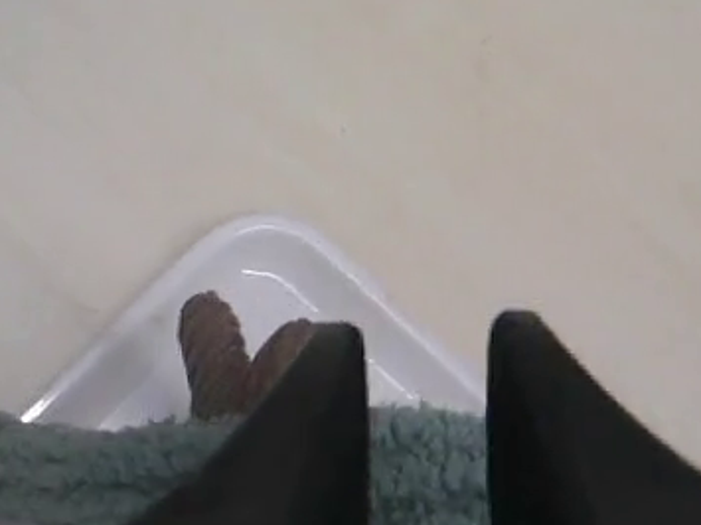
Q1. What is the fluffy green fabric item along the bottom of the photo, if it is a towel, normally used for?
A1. A towel is normally used for drying or wiping things.

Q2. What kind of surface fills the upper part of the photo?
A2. A plain, pale beige surface

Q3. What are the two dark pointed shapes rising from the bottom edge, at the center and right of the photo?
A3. The gripper's fingers

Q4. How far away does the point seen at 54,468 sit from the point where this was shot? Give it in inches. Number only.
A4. 8.4

